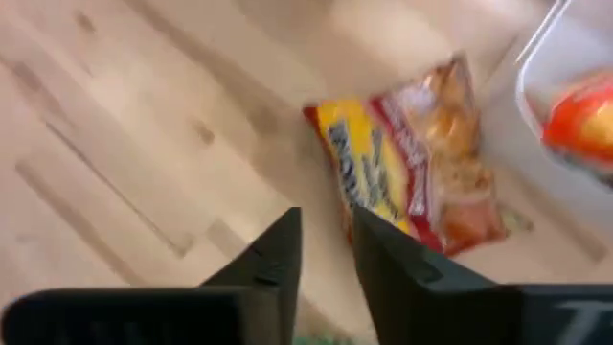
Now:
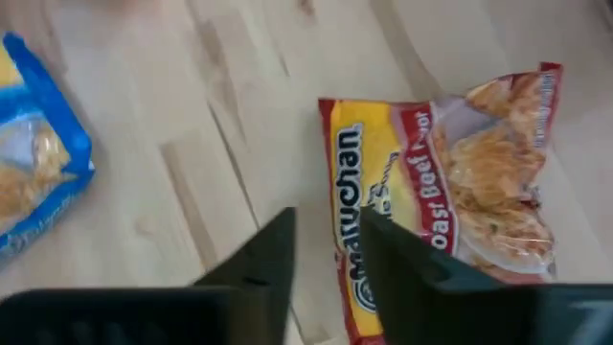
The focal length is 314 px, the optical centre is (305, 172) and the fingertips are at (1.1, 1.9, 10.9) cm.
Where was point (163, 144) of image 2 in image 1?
[17, 162]
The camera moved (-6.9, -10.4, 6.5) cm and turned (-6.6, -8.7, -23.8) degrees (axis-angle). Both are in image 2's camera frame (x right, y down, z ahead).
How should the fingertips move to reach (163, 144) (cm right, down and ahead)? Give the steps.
In image 1: (17, 162)
Lens distortion: small
With the camera's turn undone = (17, 162) rotated by (6.6, 8.7, 23.8) degrees = (119, 32)
Disparity in y = 32 - 144 = -112 px
Pixels from centre = 32 - 172 = -140 px
Depth = (focal length * move down - pixels from centre * move ahead) / disparity = (314 * (-10.4) - (-140) * 6.5) / (-112) = (-3265.6 - (-910)) / (-112) = -2355.6 / (-112) = 21.0 cm
Right of the camera = (x - centre x) * depth / focal length = (163 - 305) * 21.0 / 314 = -9.5 cm
Down from the camera = (y - centre y) * depth / focal length = (144 - 172) * 21.0 / 314 = -1.9 cm
From the fingertips = (right, down, depth) - fingertips = (-9.5, -1.9, 21.0) - (1.1, 1.9, 10.9) = (-10.6, -3.8, 10.1) cm
Between the fingers? no
